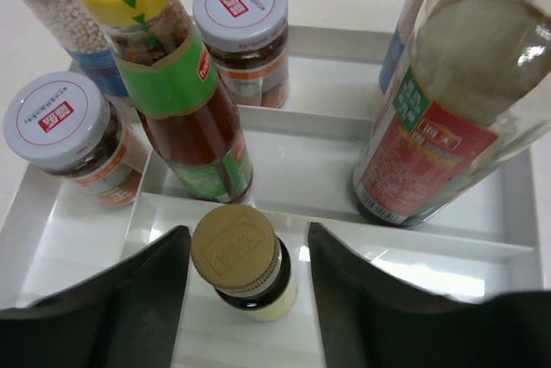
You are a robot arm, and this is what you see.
[request] Sideways, where's the white-lidded jar at column 63, row 127 compared to the fingertips? Tell me briefly.
[reply] 10.9cm to the left.
[request] From the jaws, how far left or right is the tall bottle at column 189, row 114? Tell me briefly.
[reply] Roughly 2.7cm to the left for the tall bottle at column 189, row 114.
[request] What depth does the camera see the tall bottle at column 189, row 114 at? Tell me briefly.
[reply] 16.1cm or so.
[request] Along the direction of approach, how far does the white-lidded jar at column 63, row 127 lie ahead of the tips? Tell me briefly.
[reply] Approx. 7.8cm.
